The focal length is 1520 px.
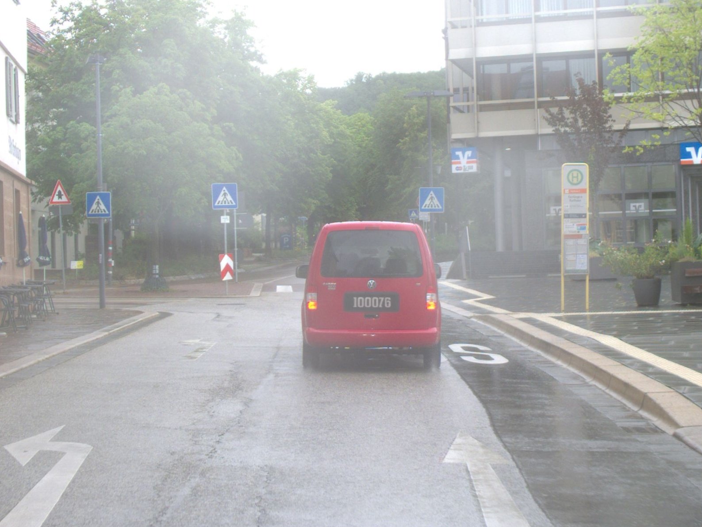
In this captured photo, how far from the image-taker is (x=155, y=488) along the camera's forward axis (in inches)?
378

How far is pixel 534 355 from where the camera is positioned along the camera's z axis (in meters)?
21.8

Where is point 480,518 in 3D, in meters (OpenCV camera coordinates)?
(0.73, 1.44, 8.63)

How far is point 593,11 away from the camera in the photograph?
61958 mm

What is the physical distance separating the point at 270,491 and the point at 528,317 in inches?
746

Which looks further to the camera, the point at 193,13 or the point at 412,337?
the point at 193,13

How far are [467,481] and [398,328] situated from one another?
7.96 metres

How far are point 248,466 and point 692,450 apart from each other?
3.54 meters

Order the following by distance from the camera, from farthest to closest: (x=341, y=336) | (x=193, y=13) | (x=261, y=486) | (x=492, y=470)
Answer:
(x=193, y=13)
(x=341, y=336)
(x=492, y=470)
(x=261, y=486)

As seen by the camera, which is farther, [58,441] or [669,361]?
[669,361]

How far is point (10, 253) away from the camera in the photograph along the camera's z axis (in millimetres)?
25764

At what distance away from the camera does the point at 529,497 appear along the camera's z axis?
9.38m

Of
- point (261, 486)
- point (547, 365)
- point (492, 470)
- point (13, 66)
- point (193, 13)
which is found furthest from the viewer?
point (193, 13)

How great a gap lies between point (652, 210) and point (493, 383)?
4078 centimetres

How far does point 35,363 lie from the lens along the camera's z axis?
19.1 meters

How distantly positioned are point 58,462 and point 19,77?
21547 mm

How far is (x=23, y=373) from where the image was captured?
18039 millimetres

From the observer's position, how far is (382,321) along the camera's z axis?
17.9 meters

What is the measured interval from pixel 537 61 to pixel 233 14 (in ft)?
45.0

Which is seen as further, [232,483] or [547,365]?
[547,365]

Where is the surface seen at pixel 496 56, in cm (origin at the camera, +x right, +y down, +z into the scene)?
(606, -849, 6294)

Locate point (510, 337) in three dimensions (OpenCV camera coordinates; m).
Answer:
(2.72, 1.25, 25.96)

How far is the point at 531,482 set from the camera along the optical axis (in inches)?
387
